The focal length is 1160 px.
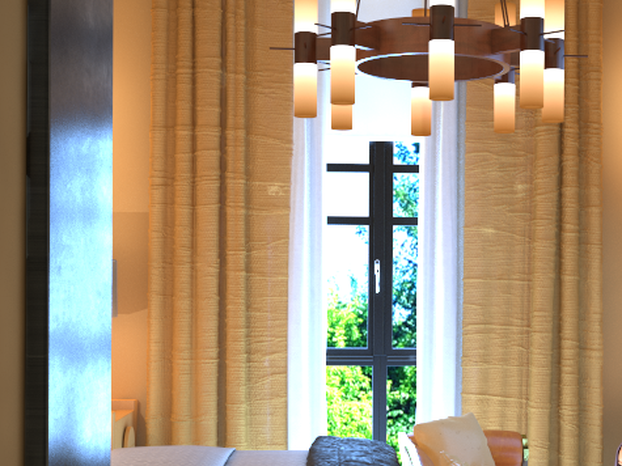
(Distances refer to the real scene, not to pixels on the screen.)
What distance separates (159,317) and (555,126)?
91.6 inches

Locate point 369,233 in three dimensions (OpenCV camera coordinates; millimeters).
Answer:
(337, 4, 6608)

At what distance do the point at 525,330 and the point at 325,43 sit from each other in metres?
2.37

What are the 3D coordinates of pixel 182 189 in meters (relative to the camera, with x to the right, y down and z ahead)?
(-0.66, -0.22, 6.17)

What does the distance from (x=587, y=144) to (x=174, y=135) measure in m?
2.20

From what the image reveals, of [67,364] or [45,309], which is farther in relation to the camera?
[67,364]

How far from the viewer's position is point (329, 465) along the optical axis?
14.6 feet

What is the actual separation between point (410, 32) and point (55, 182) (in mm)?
2281

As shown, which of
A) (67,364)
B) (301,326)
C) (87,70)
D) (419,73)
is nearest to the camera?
(67,364)

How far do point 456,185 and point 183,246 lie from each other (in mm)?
1476

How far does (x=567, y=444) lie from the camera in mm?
6066

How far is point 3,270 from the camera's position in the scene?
1.98 m

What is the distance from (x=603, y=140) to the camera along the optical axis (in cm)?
635

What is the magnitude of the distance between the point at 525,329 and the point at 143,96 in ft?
7.91

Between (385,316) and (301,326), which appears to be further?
(385,316)

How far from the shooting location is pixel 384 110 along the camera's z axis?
260 inches

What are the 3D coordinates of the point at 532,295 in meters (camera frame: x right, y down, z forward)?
(1.19, 0.33, 6.17)

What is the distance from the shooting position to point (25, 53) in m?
2.13

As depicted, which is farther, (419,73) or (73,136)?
(419,73)

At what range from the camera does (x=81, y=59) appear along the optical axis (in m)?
2.39

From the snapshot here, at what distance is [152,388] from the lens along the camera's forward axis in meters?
6.15

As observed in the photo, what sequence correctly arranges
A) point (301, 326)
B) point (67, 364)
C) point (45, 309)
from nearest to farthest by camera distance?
1. point (45, 309)
2. point (67, 364)
3. point (301, 326)

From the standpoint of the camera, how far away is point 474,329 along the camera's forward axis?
6.18 metres
